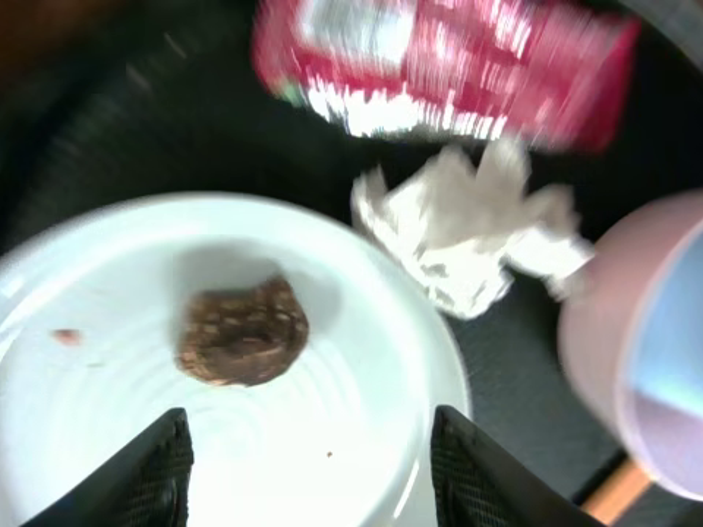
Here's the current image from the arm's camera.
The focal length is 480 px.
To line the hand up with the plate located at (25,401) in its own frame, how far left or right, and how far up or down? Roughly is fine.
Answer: left: 10 centimetres, then down: 4 centimetres
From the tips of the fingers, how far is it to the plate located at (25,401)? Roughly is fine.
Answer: 12 centimetres
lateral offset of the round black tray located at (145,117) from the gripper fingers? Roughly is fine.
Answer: left: 5 centimetres
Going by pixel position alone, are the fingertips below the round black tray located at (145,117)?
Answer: yes
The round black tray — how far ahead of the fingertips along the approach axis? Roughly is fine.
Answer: 9 centimetres
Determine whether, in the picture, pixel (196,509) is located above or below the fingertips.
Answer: below
